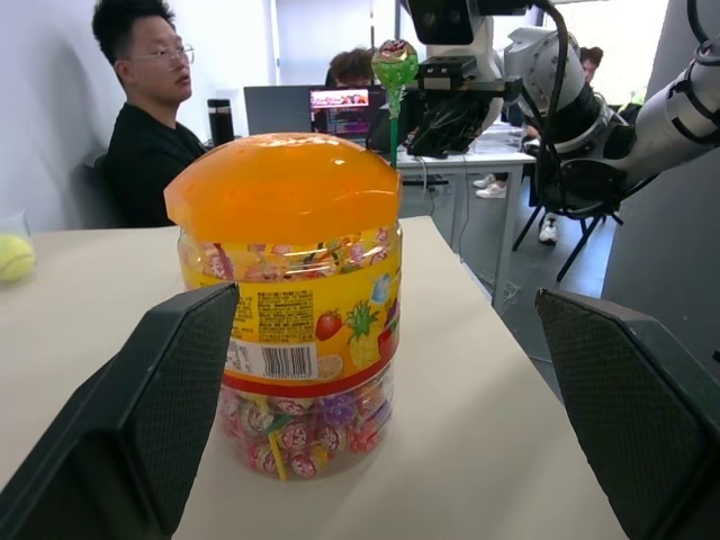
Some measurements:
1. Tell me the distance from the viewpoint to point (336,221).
around 0.199 m
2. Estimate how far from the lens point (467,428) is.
around 0.293 m
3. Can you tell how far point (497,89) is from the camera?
around 0.300 m
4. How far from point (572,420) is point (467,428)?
around 0.219 m
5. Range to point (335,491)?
around 0.249 m
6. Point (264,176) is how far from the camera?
around 0.193 m
